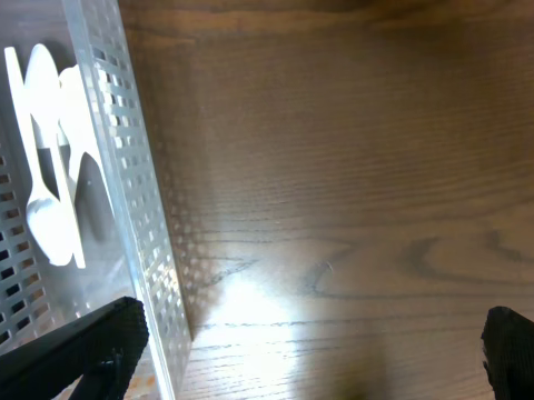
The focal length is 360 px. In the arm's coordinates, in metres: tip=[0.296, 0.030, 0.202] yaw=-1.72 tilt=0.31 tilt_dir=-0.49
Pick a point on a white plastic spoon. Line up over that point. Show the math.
White plastic spoon: at (43, 209)
Where the gripper would land: (286, 204)
Error right in the image ≈ -0.188 m
Error up in the image ≈ 0.000 m
Image right, in the arm's axes = (cos(yaw), sin(yaw)) = (cos(-1.72), sin(-1.72)) = (-0.149, -0.989)
Image up, in the arm's axes = (-sin(yaw), cos(yaw)) = (0.989, -0.149)
Move = error right * image right + error up * image up = -0.188 * (-0.149, -0.989) + 0.000 * (0.989, -0.149) = (0.028, 0.186) m
Goal = tip + move = (0.296, 0.030) + (0.028, 0.186) = (0.324, 0.216) m
Distance to move = sqrt(0.028^2 + 0.186^2) = 0.188 m
Lined up to begin with (within 0.02 m)? 0.188 >= 0.02, so no
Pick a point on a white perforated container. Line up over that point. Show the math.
White perforated container: at (23, 296)
Where the gripper would land: (286, 204)
Error right in the image ≈ -0.201 m
Error up in the image ≈ -0.066 m
Image right, in the arm's axes = (cos(yaw), sin(yaw)) = (cos(-1.72), sin(-1.72)) = (-0.149, -0.989)
Image up, in the arm's axes = (-sin(yaw), cos(yaw)) = (0.989, -0.149)
Move = error right * image right + error up * image up = -0.201 * (-0.149, -0.989) + (-0.066) * (0.989, -0.149) = (-0.035, 0.209) m
Goal = tip + move = (0.296, 0.030) + (-0.035, 0.209) = (0.261, 0.239) m
Distance to move = sqrt((-0.035)^2 + 0.209^2) = 0.212 m
Lined up to begin with (within 0.02 m)? 0.212 >= 0.02, so no
